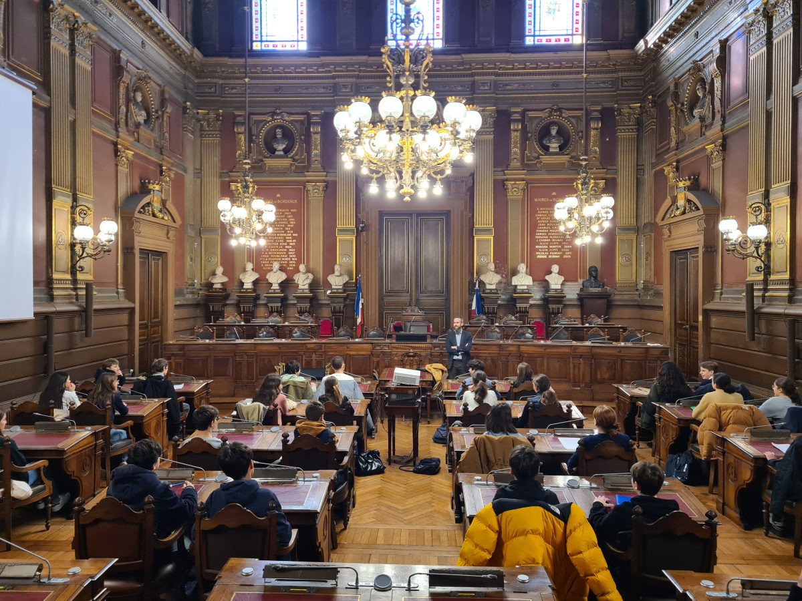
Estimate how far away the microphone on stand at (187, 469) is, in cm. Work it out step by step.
Endpoints: (159, 464), (217, 470)
Actual size: about 41.1 cm
Size in pixels = sqrt((217 - 159)^2 + (470 - 464)^2) = 58 px
Focal length: about 590 px
Depth = focal length * actual size / size in pixels = 590 * 41.1 / 58 = 418.1 cm
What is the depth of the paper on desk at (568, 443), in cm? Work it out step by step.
Endpoints: (557, 437), (579, 438)
Actual size: about 18.4 cm
Size in pixels = sqrt((579 - 557)^2 + (438 - 437)^2) = 22 px
Depth = focal length * actual size / size in pixels = 590 * 18.4 / 22 = 493.5 cm
